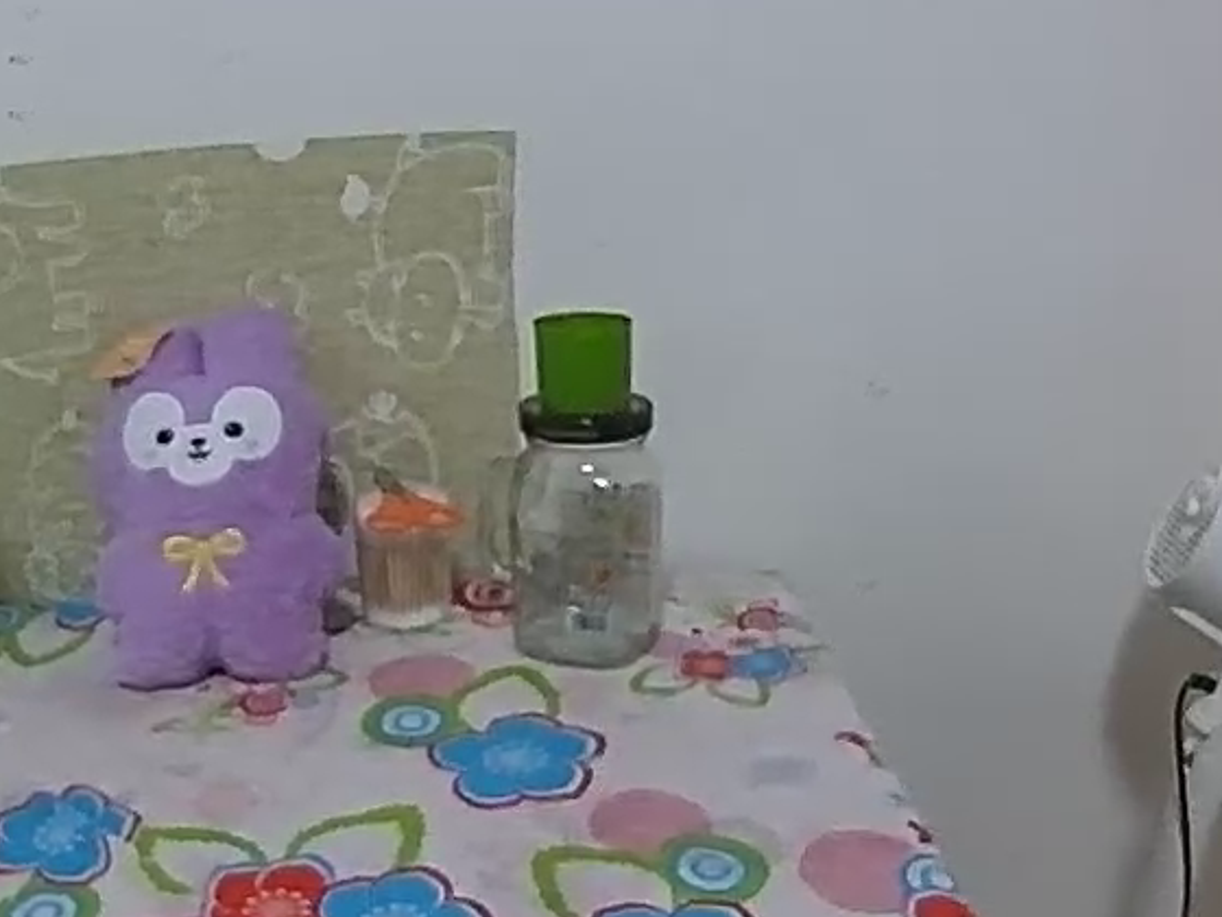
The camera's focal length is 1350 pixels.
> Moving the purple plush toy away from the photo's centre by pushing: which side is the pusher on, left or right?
right
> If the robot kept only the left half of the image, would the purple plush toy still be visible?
yes
